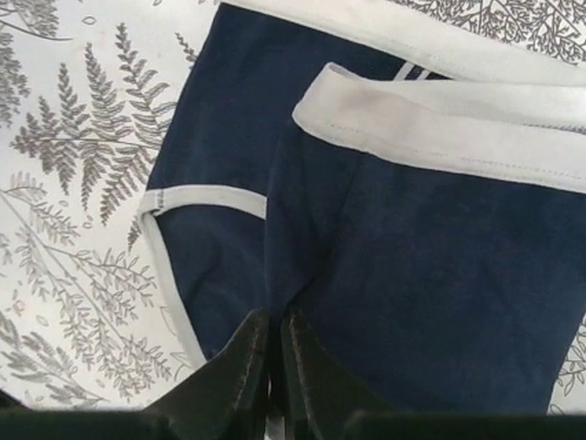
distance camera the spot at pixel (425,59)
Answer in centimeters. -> ~19.4 centimeters
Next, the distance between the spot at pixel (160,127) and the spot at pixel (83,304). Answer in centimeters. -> ~10.6 centimeters
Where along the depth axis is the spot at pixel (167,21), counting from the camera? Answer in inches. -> ~9.0 inches
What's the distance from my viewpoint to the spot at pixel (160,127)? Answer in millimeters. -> ~241 millimeters
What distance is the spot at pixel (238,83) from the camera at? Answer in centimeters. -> ~21.6 centimeters
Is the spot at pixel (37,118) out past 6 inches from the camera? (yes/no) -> Yes
